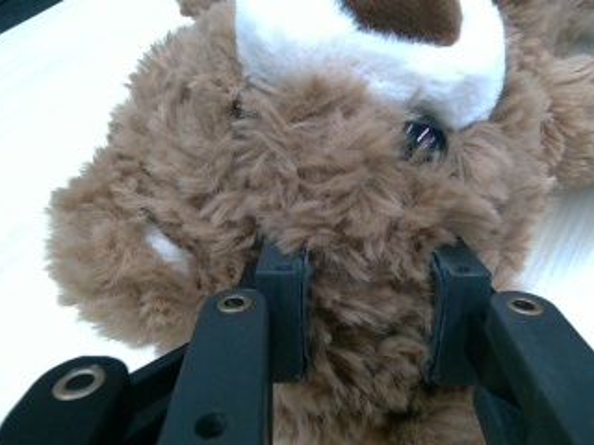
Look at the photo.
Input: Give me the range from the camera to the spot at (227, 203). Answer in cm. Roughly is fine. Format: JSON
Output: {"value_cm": 9}
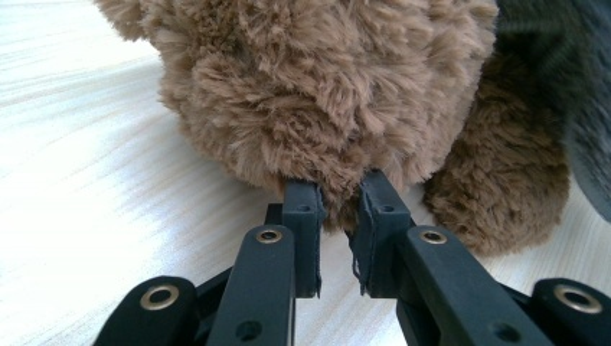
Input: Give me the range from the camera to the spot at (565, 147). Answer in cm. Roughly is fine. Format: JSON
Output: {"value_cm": 15}
